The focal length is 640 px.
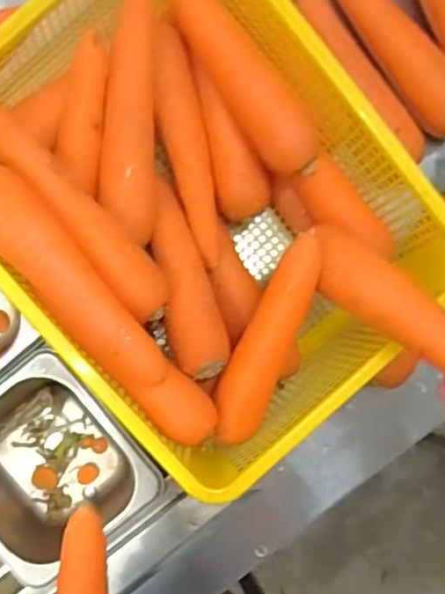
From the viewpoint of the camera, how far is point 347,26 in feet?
1.97

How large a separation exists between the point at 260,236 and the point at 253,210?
6.3cm

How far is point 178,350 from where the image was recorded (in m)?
0.46

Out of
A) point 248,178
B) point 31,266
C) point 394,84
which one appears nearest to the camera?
point 31,266

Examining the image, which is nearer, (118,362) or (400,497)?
(118,362)

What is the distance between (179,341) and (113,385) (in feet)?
0.19

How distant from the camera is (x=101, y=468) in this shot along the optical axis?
0.65 meters

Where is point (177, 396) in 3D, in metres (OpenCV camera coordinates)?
(-0.034, 0.074, 0.458)

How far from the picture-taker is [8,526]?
616 millimetres

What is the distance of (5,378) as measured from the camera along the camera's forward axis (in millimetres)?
550

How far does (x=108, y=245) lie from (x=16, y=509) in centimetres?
33.6

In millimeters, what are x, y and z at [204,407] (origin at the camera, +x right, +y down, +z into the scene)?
(-14, 83, 462)

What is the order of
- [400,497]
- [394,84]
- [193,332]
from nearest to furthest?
[193,332] → [394,84] → [400,497]

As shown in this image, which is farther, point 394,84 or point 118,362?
point 394,84

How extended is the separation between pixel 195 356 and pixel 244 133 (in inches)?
6.83

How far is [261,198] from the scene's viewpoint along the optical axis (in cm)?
52.1

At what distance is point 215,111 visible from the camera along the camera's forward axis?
51.7cm

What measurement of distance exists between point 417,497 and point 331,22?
3.827ft

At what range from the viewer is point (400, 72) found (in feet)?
1.96

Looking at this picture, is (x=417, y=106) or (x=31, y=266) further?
(x=417, y=106)

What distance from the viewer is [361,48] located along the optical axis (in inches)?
23.39

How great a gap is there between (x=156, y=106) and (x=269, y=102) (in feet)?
0.27

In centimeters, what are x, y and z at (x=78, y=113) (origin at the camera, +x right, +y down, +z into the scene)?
(-10.3, -12.5, 48.3)
